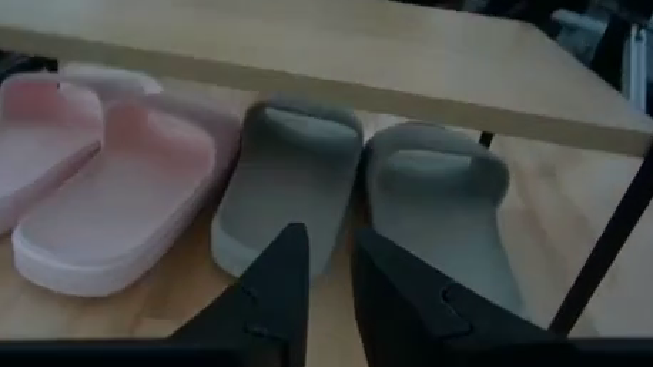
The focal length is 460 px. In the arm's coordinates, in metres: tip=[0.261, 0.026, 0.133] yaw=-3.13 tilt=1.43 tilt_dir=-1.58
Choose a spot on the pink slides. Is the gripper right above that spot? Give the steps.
Pink slides: pixel (69, 169)
Going straight down, the gripper lands: below the image
Offset right in the image ~ -0.157 m
Offset up in the image ~ 0.208 m
Image right, in the arm's axes = (cos(yaw), sin(yaw)) = (cos(-3.13), sin(-3.13)) = (-1.000, -0.012)
Image up, in the arm's axes = (-sin(yaw), cos(yaw)) = (0.012, -1.000)
Move = offset right * image right + offset up * image up = -0.157 * (-1.000, -0.012) + 0.208 * (0.012, -1.000) = (0.159, -0.206) m
Target = tip + move = (0.261, 0.026) + (0.159, -0.206) = (0.420, -0.180) m
Distance to move = sqrt(0.159**2 + (-0.206)**2) = 0.260 m
Lined up (within 0.02 m)? 0.260 >= 0.02, so no
